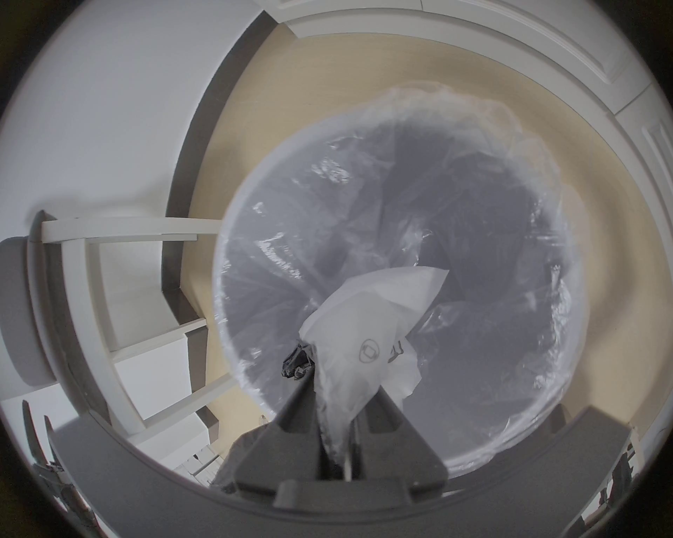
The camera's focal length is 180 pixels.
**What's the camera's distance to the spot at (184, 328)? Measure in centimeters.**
approximately 52.0 cm

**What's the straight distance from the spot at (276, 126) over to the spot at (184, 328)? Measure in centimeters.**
approximately 70.9 cm

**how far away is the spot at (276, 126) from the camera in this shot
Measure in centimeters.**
approximately 35.8 cm

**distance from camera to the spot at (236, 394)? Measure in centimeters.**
approximately 63.3 cm

